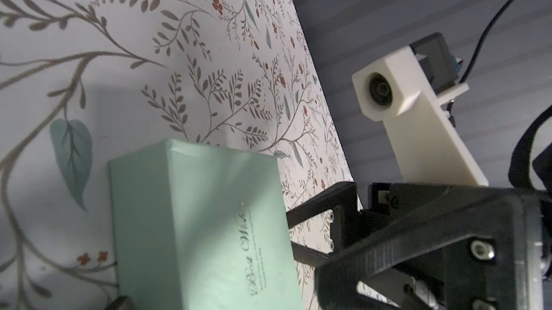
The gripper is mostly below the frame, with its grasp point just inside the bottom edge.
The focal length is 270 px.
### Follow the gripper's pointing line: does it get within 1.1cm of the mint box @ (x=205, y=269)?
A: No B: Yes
A

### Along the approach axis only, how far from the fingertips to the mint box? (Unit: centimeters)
0.7cm

